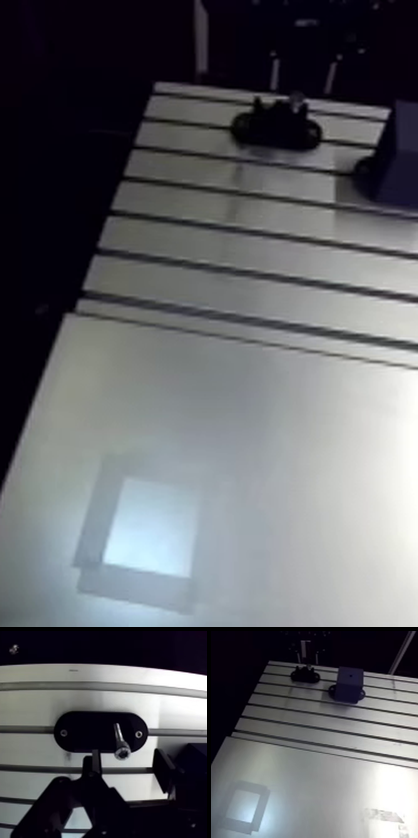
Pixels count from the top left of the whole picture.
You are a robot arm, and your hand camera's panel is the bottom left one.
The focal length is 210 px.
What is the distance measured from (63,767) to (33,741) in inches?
1.92

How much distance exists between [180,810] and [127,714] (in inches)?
5.91

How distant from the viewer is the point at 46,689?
22.2 cm

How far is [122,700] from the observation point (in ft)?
0.761

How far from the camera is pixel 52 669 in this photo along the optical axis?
0.215 meters

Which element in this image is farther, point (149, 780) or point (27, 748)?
point (149, 780)

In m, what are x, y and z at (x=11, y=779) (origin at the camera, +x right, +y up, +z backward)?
(-0.117, -0.058, -0.248)

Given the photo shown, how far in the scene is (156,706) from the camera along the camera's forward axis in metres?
0.237

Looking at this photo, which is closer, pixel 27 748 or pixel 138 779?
pixel 27 748

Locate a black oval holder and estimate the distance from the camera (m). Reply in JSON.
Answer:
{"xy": [101, 732], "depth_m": 0.227}

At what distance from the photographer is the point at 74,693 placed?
225 mm

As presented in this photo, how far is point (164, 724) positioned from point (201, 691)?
67 mm

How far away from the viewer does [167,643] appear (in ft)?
0.718

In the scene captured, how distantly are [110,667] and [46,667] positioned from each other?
69 mm

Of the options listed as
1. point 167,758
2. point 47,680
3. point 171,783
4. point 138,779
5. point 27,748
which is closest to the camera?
point 171,783

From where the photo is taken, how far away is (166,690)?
0.238m

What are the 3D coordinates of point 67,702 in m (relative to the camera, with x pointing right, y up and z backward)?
(-0.040, 0.035, -0.227)

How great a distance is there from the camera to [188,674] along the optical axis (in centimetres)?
23.0
